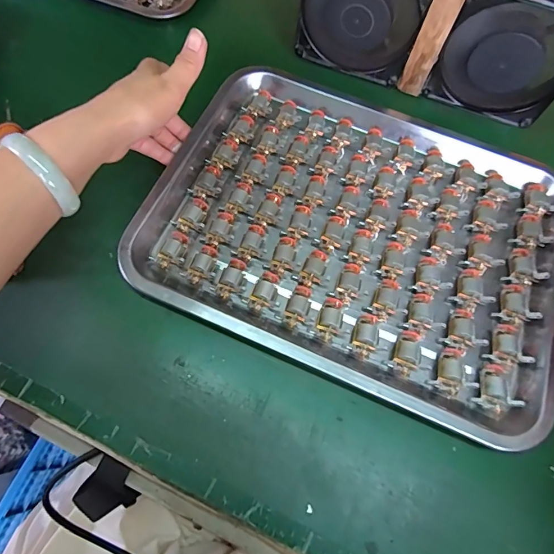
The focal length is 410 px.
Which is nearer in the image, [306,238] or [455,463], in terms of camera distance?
[455,463]

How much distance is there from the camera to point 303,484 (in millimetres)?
291

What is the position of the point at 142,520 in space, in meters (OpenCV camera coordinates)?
(-0.128, 0.230, 0.412)

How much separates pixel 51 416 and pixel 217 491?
0.129 metres

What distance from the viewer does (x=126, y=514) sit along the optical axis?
0.410m

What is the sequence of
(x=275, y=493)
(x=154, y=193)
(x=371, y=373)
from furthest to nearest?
1. (x=154, y=193)
2. (x=371, y=373)
3. (x=275, y=493)

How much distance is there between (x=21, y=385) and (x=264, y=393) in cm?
17.7

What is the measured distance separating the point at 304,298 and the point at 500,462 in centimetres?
17.9

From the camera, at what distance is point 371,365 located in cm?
32.3

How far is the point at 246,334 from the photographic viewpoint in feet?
1.018

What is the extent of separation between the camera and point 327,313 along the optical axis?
12.68 inches

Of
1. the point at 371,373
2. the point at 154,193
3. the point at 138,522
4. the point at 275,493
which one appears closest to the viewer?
the point at 275,493

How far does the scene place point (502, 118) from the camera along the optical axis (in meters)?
0.434

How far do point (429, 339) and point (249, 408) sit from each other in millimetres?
153

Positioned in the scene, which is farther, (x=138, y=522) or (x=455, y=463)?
(x=138, y=522)

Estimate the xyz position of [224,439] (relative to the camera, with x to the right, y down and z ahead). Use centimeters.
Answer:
(-3.7, 11.4, 30.0)

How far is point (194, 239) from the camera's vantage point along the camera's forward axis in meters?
0.357

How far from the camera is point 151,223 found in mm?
357

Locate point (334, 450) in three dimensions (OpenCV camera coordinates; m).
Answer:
(0.041, 0.122, 0.300)

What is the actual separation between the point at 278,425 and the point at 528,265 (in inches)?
9.57

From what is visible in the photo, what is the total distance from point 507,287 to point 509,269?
1.7cm

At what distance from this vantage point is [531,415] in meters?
0.300
